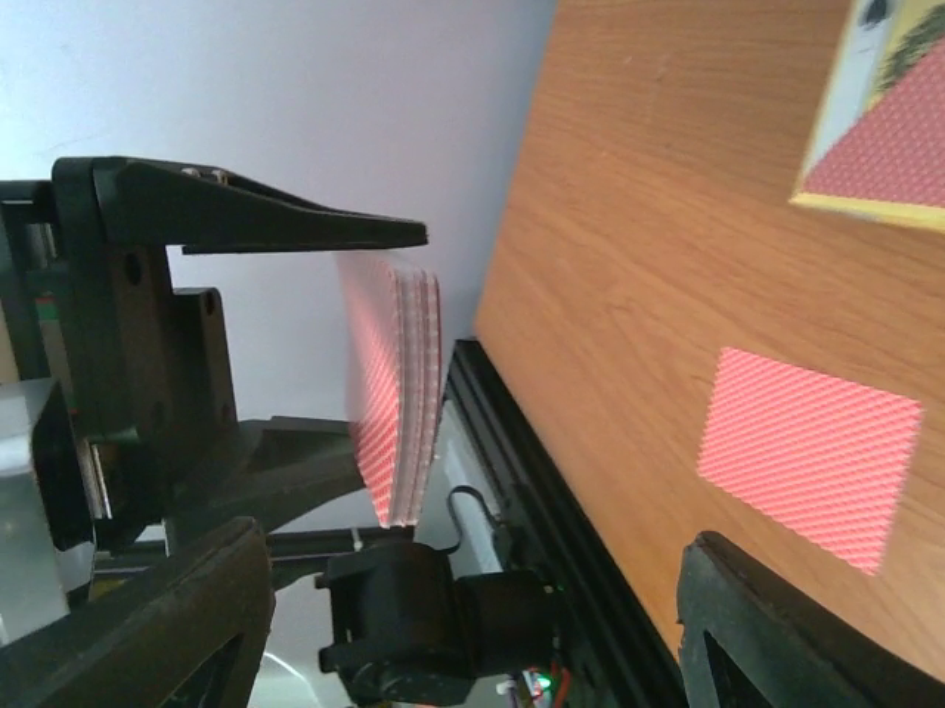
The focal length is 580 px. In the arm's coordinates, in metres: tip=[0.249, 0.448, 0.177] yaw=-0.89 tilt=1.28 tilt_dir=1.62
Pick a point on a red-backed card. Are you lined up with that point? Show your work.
Red-backed card: at (808, 446)
Where the gripper would land if it went straight down: (479, 557)
Offset right in the picture ~ -0.075 m (measured in the arm's xy plane; from this camera angle, the point appears right of the landing spot)
Offset up in the picture ~ 0.017 m
Picture right, in the arm's axes = (cos(yaw), sin(yaw)) = (cos(-0.89), sin(-0.89)) = (0.629, -0.777)
Picture up, in the arm's axes = (-sin(yaw), cos(yaw)) = (0.777, 0.629)
Move = offset right * picture right + offset up * picture up = -0.075 * (0.629, -0.777) + 0.017 * (0.777, 0.629) = (-0.034, 0.069) m
Target = tip + move = (0.249, 0.448) + (-0.034, 0.069) = (0.215, 0.517) m
Length of the move = sqrt((-0.034)**2 + 0.069**2) = 0.077 m
Lined up (within 0.02 m)? 0.077 >= 0.02, so no
